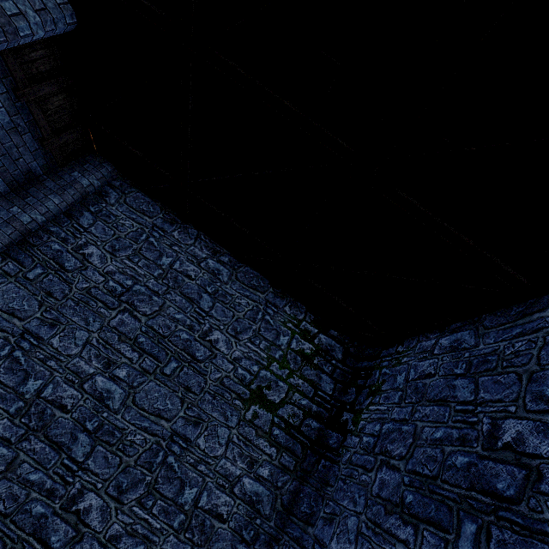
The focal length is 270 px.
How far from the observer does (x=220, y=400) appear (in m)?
5.86

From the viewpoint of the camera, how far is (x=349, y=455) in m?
5.11

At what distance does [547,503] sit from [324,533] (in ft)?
11.1

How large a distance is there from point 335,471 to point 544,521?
3.48 meters

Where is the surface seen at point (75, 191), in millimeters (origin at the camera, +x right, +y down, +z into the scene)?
(-4782, -1985, 6582)

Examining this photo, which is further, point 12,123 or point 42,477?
point 12,123

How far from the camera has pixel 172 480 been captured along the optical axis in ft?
16.6

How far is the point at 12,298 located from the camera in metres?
5.54

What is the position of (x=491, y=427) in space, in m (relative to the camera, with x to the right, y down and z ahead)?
(2.50, 1.77, 3.17)

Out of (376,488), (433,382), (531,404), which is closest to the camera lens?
(531,404)

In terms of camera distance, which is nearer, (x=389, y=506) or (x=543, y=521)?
(x=543, y=521)

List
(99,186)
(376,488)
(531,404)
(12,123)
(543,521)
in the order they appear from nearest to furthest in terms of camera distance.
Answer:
(543,521)
(531,404)
(376,488)
(12,123)
(99,186)

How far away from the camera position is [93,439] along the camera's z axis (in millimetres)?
4992

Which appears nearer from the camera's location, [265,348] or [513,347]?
[513,347]

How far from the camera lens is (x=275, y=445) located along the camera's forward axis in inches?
229

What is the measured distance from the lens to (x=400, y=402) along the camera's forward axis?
4.80 meters

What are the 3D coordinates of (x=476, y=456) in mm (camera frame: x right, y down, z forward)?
(2284, 2061, 3104)

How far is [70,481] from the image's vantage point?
4676 mm

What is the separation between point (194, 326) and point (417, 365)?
468cm

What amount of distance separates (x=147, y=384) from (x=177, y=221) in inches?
160

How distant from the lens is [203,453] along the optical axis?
538cm

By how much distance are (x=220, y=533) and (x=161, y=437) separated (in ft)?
6.51

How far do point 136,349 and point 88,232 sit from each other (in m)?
3.08
